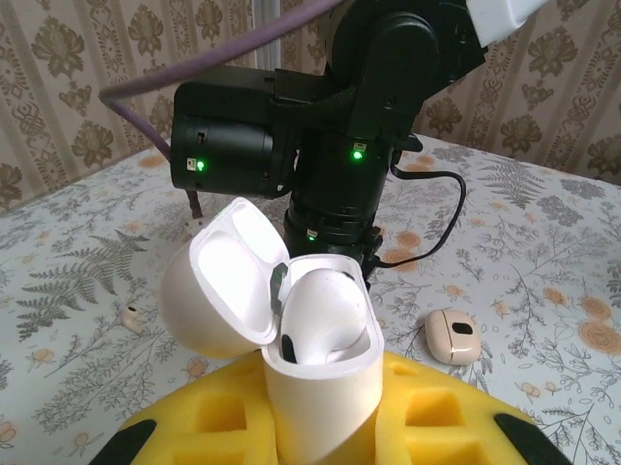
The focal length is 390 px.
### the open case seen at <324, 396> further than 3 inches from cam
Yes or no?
no

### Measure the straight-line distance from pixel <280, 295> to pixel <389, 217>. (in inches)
about 17.3 inches

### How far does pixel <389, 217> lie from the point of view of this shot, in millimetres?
about 503 millimetres

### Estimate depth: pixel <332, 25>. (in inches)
about 7.2 inches

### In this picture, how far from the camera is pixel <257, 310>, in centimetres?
about 6.6 centimetres

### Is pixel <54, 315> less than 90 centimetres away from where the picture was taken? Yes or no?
yes

